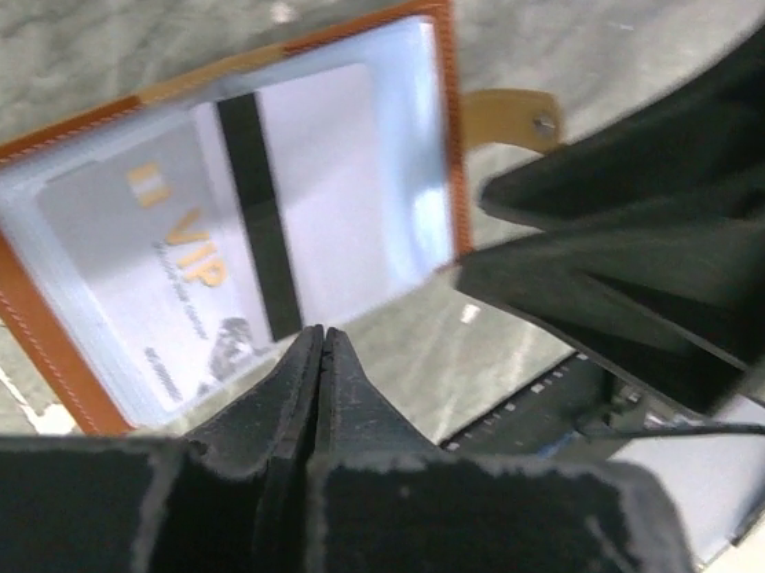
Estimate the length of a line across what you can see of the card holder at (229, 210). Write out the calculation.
Real span ≈ 18.8 cm
Edge pixels: (1, 316), (547, 95)
Span in pixels = √((547 - 1)² + (316 - 95)²) = 589 px
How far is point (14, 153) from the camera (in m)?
0.148
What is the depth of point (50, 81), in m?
0.150
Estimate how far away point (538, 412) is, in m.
0.351
